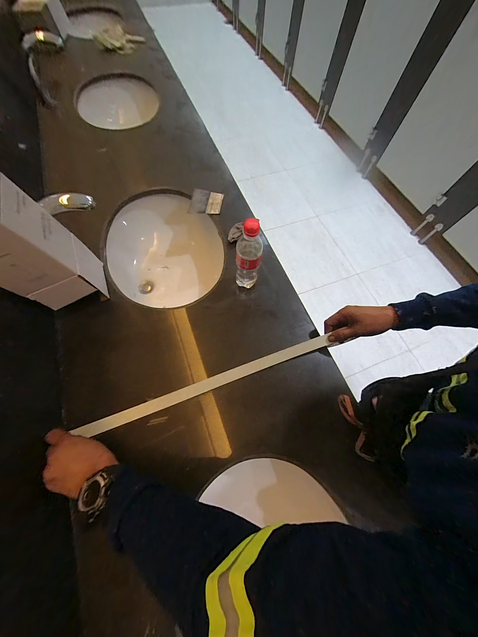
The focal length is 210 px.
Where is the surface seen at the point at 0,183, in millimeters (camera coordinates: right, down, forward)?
(-370, -210, 326)

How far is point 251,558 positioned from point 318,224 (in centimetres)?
196.5

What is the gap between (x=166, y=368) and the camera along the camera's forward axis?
1.597ft

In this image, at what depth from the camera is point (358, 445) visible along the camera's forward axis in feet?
1.331

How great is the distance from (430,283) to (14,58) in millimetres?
2301

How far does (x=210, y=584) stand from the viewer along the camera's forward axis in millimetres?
192

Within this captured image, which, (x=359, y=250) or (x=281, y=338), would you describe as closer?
(x=281, y=338)

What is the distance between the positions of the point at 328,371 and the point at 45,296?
2.065 feet

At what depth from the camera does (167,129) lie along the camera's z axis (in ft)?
2.451

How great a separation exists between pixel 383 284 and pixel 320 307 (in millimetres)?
542

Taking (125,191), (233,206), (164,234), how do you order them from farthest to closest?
(125,191)
(164,234)
(233,206)

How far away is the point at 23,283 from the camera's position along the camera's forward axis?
0.388 metres

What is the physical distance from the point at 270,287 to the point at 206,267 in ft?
0.901

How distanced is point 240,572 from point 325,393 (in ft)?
1.163

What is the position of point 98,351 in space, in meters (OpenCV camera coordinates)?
(-0.329, 0.077, 0.490)

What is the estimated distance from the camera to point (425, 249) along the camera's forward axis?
1.631 m

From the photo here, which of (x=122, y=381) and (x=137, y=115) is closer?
(x=122, y=381)

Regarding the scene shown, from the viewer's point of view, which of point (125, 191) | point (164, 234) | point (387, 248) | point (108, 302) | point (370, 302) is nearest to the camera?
point (108, 302)

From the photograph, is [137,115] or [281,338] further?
[137,115]

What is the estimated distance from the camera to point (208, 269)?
0.733 metres

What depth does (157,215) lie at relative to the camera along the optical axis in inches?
28.80

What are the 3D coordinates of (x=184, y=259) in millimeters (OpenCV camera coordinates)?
(-206, -224, 789)

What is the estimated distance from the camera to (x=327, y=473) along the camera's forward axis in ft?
1.287
